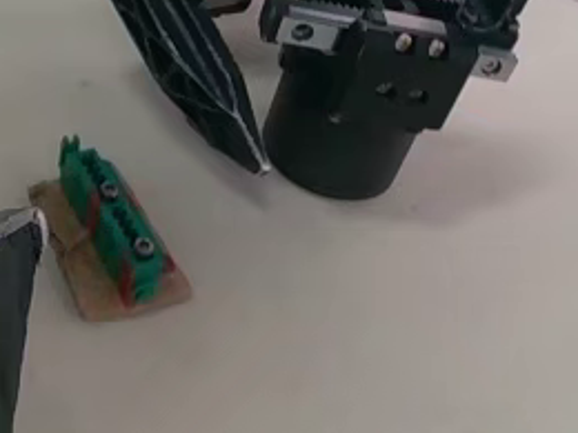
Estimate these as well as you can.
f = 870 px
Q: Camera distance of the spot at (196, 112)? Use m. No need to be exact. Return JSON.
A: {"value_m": 0.27}
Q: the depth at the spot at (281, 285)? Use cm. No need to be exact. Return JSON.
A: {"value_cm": 25}
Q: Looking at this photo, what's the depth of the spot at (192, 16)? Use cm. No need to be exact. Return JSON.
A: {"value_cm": 26}
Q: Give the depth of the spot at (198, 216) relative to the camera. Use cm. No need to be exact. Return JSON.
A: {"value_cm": 25}
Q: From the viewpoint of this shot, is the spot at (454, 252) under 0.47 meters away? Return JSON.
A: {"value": true}
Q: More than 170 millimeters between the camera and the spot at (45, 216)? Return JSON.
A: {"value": true}
